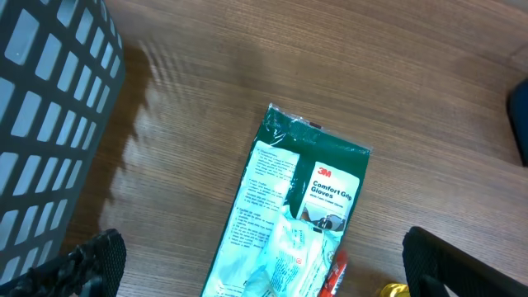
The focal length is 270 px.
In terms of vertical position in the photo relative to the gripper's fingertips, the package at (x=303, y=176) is further up.
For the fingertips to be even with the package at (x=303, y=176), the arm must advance 185 mm.
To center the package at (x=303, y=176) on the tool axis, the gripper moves 43 mm to the right and 87 mm down.
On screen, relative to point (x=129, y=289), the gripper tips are higher.
